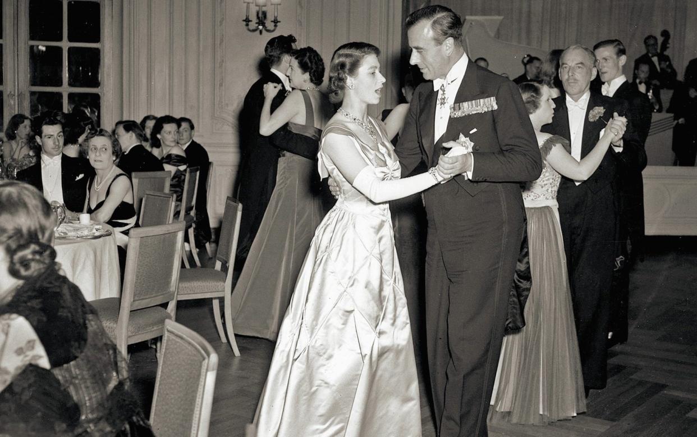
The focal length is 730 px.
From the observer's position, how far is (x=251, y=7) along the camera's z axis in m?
8.30

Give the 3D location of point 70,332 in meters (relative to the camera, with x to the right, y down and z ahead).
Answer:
(-0.57, 0.23, 1.51)

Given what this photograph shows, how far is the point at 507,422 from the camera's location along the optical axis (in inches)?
128

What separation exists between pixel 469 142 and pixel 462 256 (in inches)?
15.6

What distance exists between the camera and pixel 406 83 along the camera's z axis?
165 inches

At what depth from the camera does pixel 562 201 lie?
142 inches

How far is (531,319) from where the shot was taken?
324cm

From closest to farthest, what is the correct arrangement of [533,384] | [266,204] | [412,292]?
[533,384] < [412,292] < [266,204]

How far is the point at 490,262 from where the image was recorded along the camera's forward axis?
8.30 ft

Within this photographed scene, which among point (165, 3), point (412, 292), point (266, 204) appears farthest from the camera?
point (165, 3)

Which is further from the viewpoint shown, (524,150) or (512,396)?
(512,396)

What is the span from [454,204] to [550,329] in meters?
1.02

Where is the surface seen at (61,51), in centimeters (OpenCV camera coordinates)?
(-325, -188, 830)

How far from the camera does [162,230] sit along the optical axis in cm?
328

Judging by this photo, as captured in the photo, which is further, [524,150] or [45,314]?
[524,150]

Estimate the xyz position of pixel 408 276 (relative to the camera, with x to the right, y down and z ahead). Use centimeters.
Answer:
(33, 32, 410)

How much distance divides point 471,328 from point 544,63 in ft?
8.52

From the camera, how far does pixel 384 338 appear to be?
2.65m

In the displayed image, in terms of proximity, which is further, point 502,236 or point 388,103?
point 388,103

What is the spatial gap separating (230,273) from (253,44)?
15.7 feet

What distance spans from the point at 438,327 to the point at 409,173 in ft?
2.10

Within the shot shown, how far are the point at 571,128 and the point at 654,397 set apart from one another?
1.39 m

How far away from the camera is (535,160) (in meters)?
2.45
